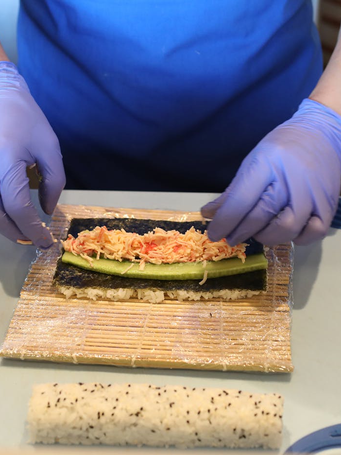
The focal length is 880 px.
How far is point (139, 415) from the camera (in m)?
0.688
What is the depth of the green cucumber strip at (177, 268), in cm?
79.8
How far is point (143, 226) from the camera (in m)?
0.796
